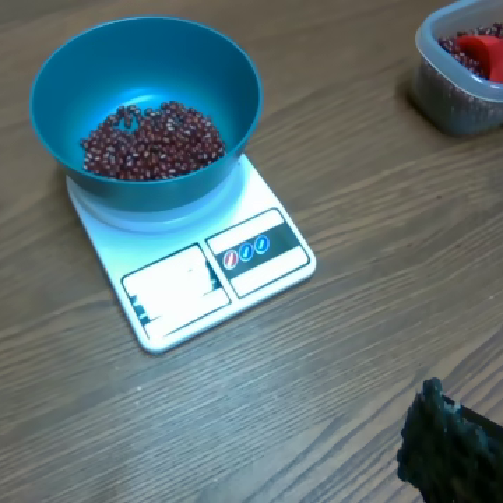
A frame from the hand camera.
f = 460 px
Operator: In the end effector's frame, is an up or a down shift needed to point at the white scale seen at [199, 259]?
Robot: down
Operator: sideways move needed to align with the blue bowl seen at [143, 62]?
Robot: left 4.8 cm
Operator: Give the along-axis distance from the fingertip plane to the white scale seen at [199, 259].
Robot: about 24.6 cm
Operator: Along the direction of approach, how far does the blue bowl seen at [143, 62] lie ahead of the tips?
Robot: about 35.1 cm
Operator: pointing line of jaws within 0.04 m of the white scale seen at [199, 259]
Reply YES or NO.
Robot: NO
